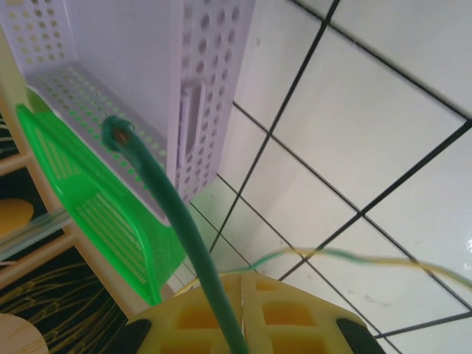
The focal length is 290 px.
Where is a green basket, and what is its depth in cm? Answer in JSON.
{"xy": [143, 248], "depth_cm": 35.3}
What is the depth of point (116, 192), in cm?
34.5
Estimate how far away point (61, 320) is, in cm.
70.9
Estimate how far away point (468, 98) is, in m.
0.149
